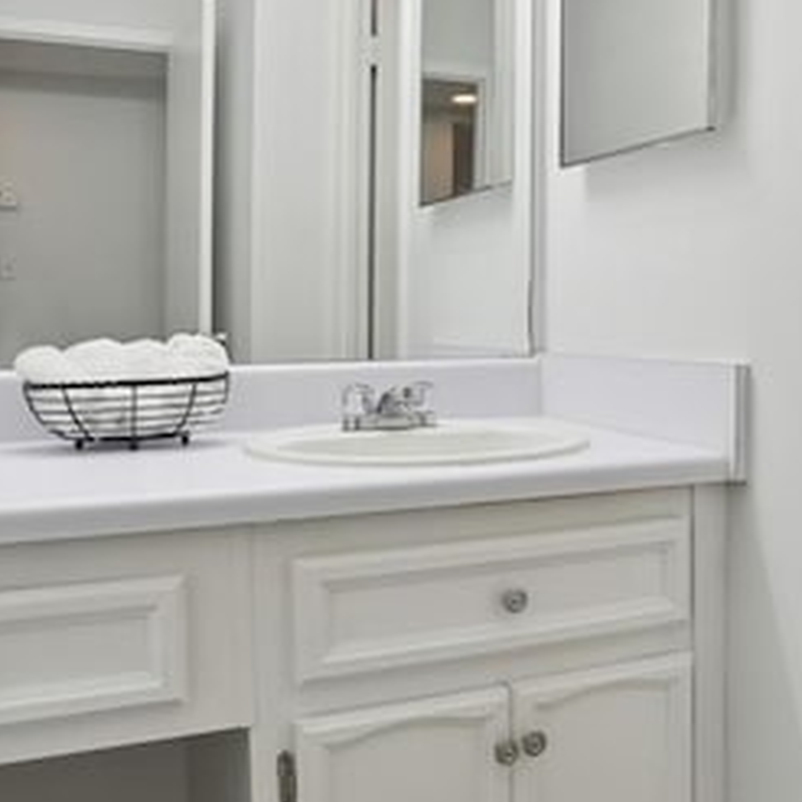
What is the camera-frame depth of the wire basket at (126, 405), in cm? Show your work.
Edge pixels: (27, 407), (229, 396)
Actual size parallel to the image plane ~ 28.3 cm
Apparent size = sqrt((229 - 27)**2 + (407 - 396)**2) = 202 px
Focal length ~ 1040 px
Depth = focal length * actual size / apparent size = 1040 * 28.3 / 202 = 145.7 cm
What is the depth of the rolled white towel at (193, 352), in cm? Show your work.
Edge pixels: (166, 357), (230, 357)
Actual size parallel to the image plane ~ 9.7 cm
Apparent size = 230 - 166 = 64 px
Depth = focal length * actual size / apparent size = 1040 * 9.7 / 64 = 157.6 cm
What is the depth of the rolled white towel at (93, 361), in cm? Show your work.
Edge pixels: (62, 352), (125, 352)
Actual size parallel to the image plane ~ 9.1 cm
Apparent size = 125 - 62 = 63 px
Depth = focal length * actual size / apparent size = 1040 * 9.1 / 63 = 150.2 cm
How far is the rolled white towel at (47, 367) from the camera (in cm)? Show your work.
Edge pixels: (13, 368), (77, 363)
Actual size parallel to the image plane ~ 9.0 cm
Apparent size = sqrt((77 - 13)**2 + (368 - 363)**2) = 64 px
Depth = focal length * actual size / apparent size = 1040 * 9.0 / 64 = 146.2 cm
